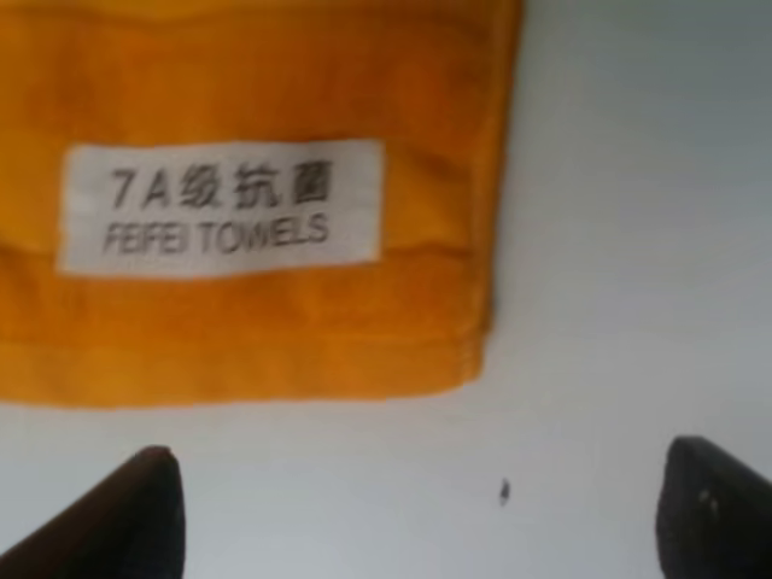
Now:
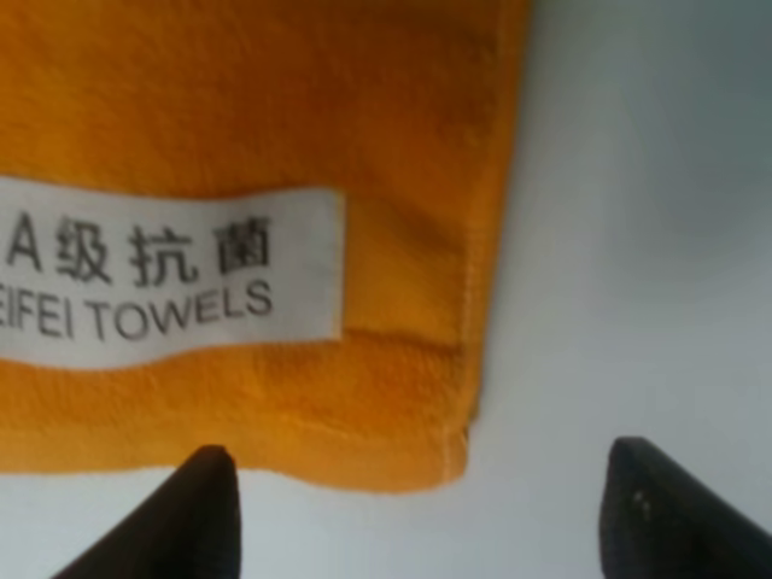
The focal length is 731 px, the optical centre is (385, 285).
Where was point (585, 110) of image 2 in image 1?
[553, 70]
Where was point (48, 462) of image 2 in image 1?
[156, 382]
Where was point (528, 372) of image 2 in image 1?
[536, 284]
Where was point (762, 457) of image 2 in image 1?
[742, 346]
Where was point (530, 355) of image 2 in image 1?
[535, 269]
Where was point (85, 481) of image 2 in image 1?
[183, 404]
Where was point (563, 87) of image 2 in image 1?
[535, 55]
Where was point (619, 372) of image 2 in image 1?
[609, 278]
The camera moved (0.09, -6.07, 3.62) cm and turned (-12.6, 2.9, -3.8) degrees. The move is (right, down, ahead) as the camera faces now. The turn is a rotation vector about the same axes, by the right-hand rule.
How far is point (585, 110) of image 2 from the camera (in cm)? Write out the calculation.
In image 1: (553, 70)
Lens distortion: small
Corrected for the turn = (553, 70) rotated by (12.6, -2.9, 3.8) degrees = (549, -104)
Shift in y = -104 − 110 = -214 px
Pixels from centre = -104 − 285 = -389 px
Depth = (focal length × move down − pixels from centre × move ahead) ÷ shift = (731 × (-6.07) − (-389) × 3.62) ÷ (-214) = (-4437.17 − (-1408.18)) ÷ (-214) = -3028.99 ÷ (-214) = 14.2 cm
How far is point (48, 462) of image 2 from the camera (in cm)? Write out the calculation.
In image 1: (156, 382)
Lens distortion: small
Corrected for the turn = (156, 382) rotated by (12.6, -2.9, 3.8) degrees = (115, 204)
Shift in y = 204 − 462 = -258 px
Pixels from centre = 204 − 285 = -81 px
Depth = (focal length × move down − pixels from centre × move ahead) ÷ shift = (731 × (-6.07) − (-81) × 3.62) ÷ (-258) = (-4437.17 − (-293.22)) ÷ (-258) = -4143.95 ÷ (-258) = 16.1 cm
